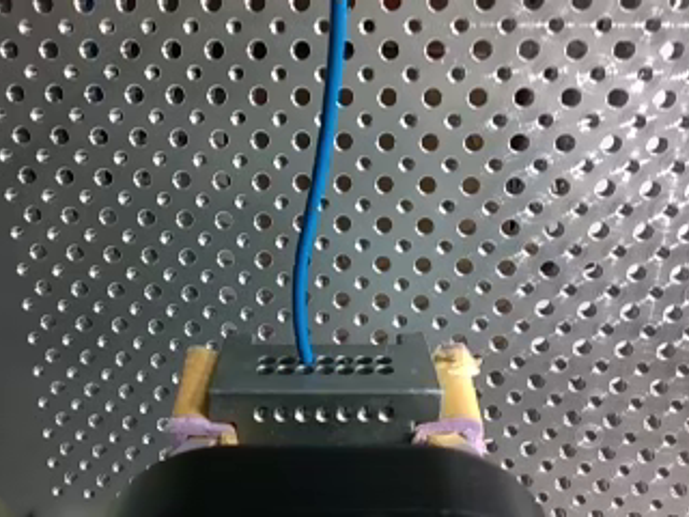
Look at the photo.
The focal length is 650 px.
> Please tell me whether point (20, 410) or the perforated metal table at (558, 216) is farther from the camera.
point (20, 410)
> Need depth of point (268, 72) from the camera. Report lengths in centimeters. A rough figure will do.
30
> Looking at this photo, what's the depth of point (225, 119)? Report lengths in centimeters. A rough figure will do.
31
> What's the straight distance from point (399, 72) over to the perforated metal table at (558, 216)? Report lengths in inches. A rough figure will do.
4
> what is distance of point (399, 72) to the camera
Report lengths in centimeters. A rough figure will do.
30
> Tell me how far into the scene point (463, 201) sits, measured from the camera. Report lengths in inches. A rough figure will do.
12
